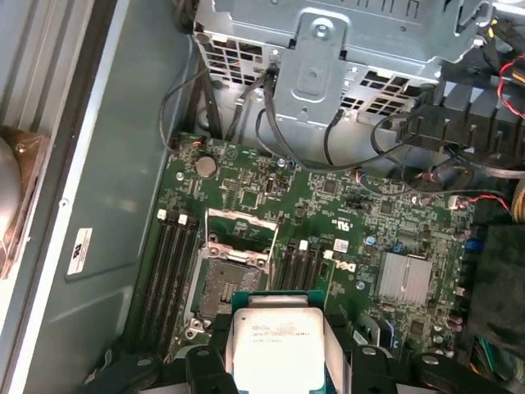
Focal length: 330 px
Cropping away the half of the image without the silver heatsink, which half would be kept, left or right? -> right
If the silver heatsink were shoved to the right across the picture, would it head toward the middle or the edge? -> the edge
